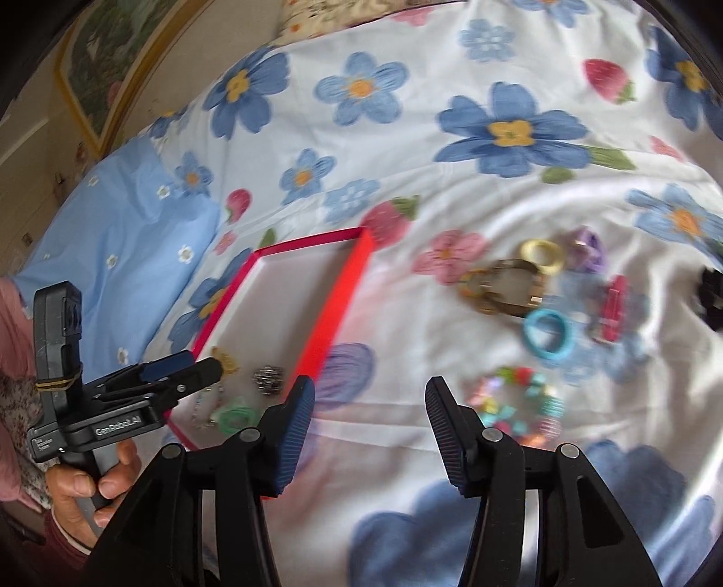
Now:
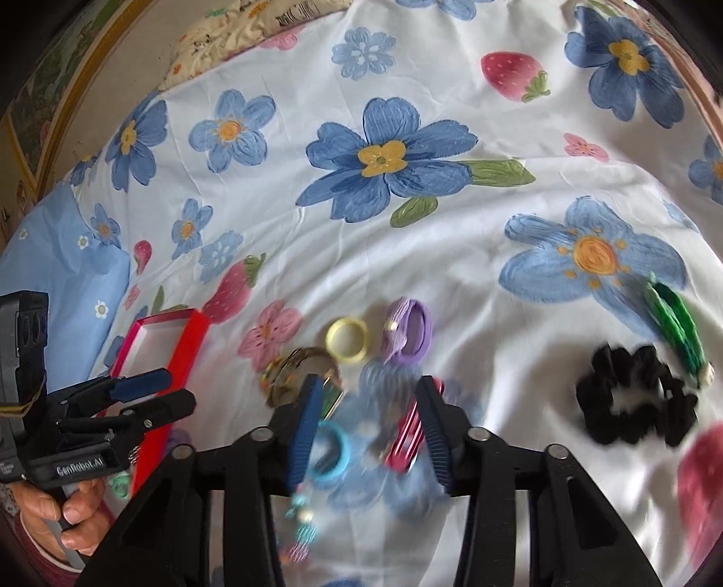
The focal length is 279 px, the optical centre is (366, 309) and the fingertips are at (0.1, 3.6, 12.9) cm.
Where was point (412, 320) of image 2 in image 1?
[592, 242]
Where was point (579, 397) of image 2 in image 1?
[698, 298]
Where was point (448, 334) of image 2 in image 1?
[614, 255]
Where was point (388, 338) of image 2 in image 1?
[583, 250]
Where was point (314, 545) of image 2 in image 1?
[563, 415]
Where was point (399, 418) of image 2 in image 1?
[599, 308]
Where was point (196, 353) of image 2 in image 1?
[363, 272]
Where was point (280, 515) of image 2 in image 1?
[516, 398]
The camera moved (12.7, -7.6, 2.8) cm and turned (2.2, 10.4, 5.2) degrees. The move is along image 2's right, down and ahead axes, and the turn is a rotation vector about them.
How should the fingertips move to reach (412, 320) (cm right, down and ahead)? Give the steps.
Same point in image 1: (592, 242)
Lens distortion: too large to triangulate
Depth by eye: about 19.0 cm
Right of the camera = (x - centre x) * depth / focal length = (412 - 366) * 19.0 / 279 = 3.1 cm
Down from the camera = (y - centre y) * depth / focal length = (320 - 309) * 19.0 / 279 = 0.7 cm
Offset = (right, down, depth) - fingertips = (3.1, 0.7, 19.0) - (0.1, 3.6, 12.9) = (3.0, -2.9, 6.1) cm
Between the fingers? no
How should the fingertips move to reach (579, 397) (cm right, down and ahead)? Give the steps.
Same point in image 1: (698, 298)
Lens distortion: too large to triangulate
Depth by eye: about 11.2 cm
Right of the camera: about 11.4 cm
Down from the camera: about 4.7 cm
Offset = (right, down, depth) - fingertips = (11.4, 4.7, 11.2) - (0.1, 3.6, 12.9) = (11.3, 1.1, -1.7) cm
Between the fingers? no
